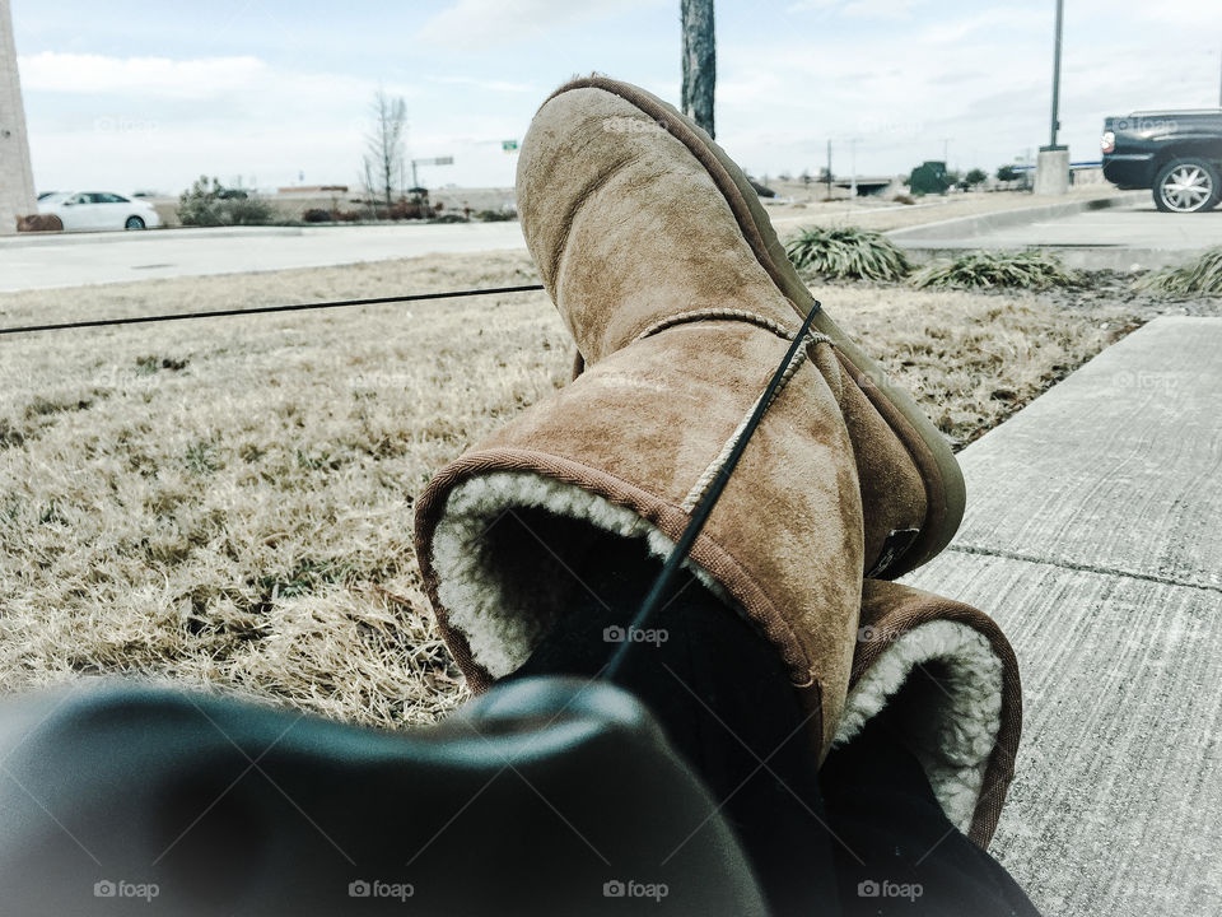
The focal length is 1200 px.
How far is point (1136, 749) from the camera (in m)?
0.47
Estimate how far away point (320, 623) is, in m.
0.60
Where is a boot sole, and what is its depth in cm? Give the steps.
Position in the image: (801, 302)
Edge pixels: (602, 77), (957, 527)
Apparent size = √((957 − 602)² + (527 − 77)²) = 573 px
Real size ≈ 24.0 cm
Distance from the camera = focal length × real size ÷ apparent size = 1200 × 24.0 ÷ 573 = 50.3 cm
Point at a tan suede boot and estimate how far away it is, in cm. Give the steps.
Position in the image: (709, 260)
Edge pixels: (537, 115), (954, 527)
Apparent size = √((954 − 537)² + (527 − 115)²) = 586 px
Real size ≈ 25.0 cm
Distance from the camera = focal length × real size ÷ apparent size = 1200 × 25.0 ÷ 586 = 51.2 cm
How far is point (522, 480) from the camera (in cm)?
33.1
